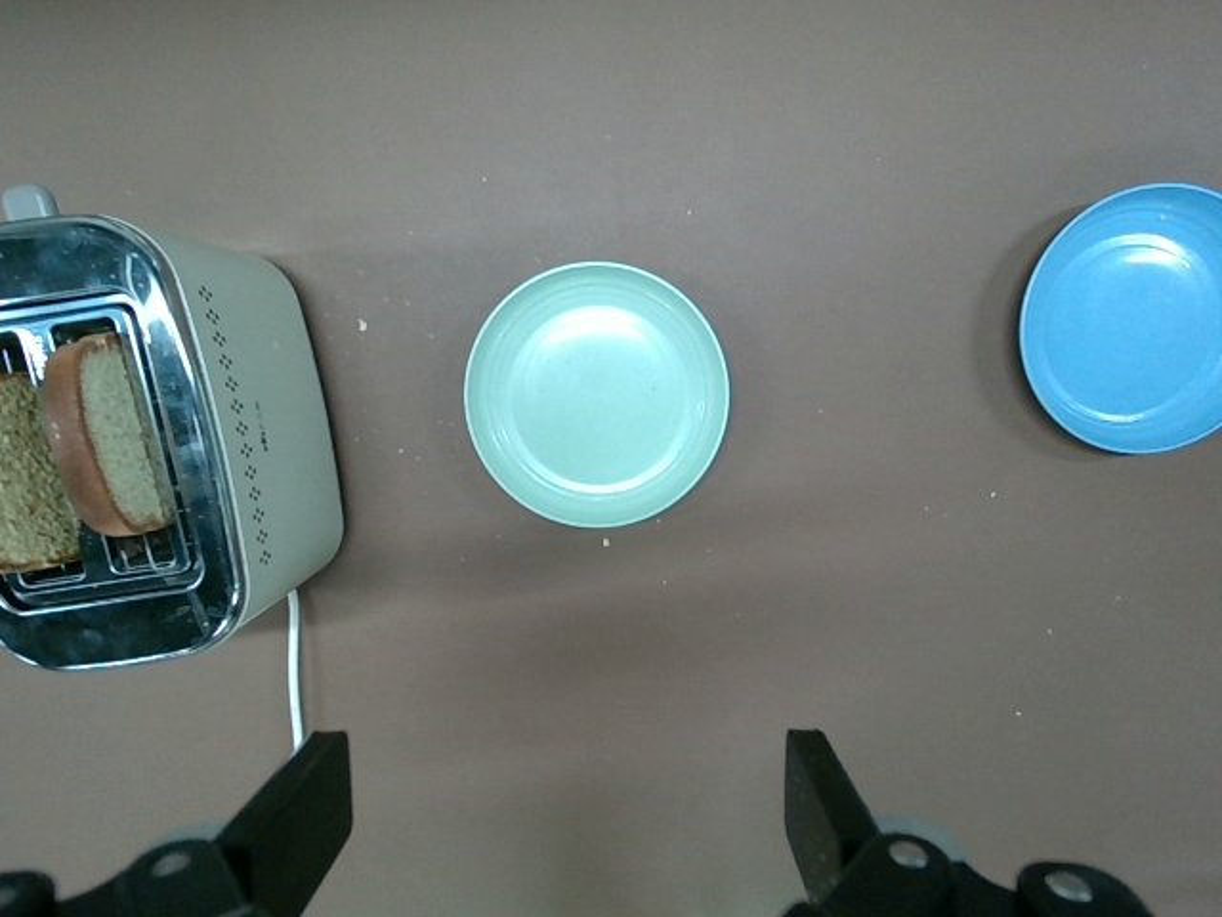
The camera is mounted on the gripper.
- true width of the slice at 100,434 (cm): 4.8
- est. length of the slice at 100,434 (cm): 9.9
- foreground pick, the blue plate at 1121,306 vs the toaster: toaster
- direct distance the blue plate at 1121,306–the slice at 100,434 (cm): 68.1
